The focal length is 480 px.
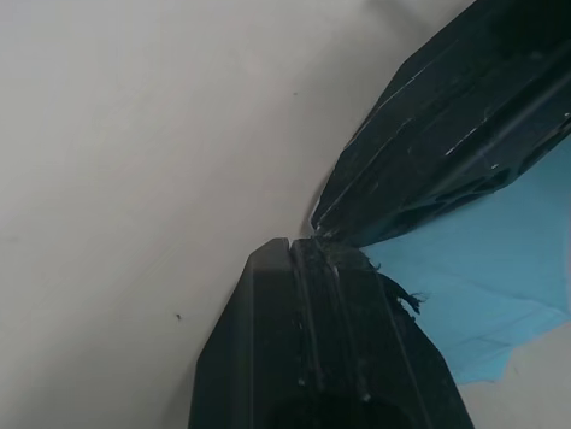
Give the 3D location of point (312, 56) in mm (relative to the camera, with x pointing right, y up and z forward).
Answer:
(7, 44, 131)

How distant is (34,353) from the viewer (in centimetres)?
8.6

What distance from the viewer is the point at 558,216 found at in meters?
0.10

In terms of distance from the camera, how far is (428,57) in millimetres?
91

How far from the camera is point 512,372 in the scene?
88 millimetres

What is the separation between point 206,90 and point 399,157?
5.9 cm

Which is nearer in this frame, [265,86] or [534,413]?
[534,413]

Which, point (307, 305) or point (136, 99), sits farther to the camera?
point (136, 99)

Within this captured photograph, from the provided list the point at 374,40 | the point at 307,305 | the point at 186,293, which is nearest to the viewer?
the point at 307,305

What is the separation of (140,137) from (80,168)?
16 mm

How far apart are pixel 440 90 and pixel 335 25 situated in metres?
0.06

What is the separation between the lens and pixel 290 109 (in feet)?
0.40

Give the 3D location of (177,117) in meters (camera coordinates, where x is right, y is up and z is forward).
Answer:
(-0.027, 0.024, 0.118)

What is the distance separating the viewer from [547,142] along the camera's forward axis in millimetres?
82

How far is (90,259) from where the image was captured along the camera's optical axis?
0.10 meters

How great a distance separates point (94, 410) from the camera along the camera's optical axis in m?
0.08

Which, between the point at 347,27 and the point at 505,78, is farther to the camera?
the point at 347,27

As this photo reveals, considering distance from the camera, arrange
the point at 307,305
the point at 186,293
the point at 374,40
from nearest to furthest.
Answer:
1. the point at 307,305
2. the point at 186,293
3. the point at 374,40

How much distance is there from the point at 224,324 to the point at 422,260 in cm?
4.5

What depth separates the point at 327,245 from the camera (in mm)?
87

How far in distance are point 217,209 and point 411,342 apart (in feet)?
0.18

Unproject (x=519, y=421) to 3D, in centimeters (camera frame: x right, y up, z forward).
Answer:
(4.1, -3.6, 8.4)

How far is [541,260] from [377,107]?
4.7 cm
